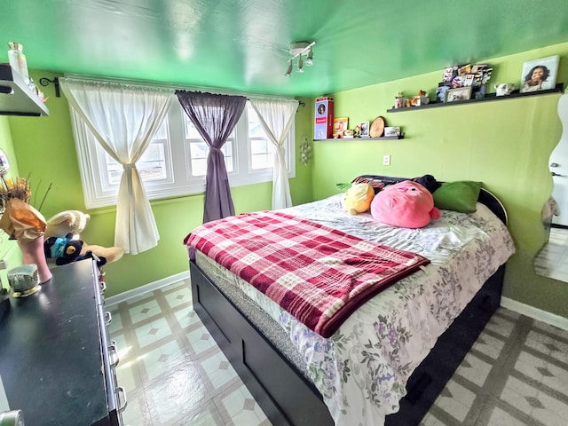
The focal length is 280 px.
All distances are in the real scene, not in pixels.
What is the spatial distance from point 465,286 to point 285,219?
1.39 metres

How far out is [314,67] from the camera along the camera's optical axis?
2.31 meters

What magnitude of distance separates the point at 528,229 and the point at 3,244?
3619 mm

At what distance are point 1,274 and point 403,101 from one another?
10.6ft

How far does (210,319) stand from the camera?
2.17m

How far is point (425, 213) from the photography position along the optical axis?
212 centimetres

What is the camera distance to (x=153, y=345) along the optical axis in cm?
212

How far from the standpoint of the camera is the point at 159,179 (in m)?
2.87

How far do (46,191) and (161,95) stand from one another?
1.29m

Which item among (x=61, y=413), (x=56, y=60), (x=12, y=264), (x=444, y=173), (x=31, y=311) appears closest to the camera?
(x=61, y=413)

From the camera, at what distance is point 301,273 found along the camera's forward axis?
4.74ft

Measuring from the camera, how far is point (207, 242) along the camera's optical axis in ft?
6.68

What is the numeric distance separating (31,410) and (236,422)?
114cm

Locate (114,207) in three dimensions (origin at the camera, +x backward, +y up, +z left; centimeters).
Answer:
(-263, 5, 162)

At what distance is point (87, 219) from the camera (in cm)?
247

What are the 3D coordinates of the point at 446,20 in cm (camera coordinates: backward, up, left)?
(-151, 105, -89)

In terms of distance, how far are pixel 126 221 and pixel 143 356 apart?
120 cm

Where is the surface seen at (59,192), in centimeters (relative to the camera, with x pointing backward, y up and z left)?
(-236, 18, 191)

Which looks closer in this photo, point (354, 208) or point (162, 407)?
point (162, 407)

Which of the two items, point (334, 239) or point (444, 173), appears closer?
point (334, 239)

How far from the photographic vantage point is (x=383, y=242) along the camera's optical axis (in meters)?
1.86

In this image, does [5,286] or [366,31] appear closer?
[5,286]

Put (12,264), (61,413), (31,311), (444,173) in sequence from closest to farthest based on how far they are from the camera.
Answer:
1. (61,413)
2. (31,311)
3. (12,264)
4. (444,173)
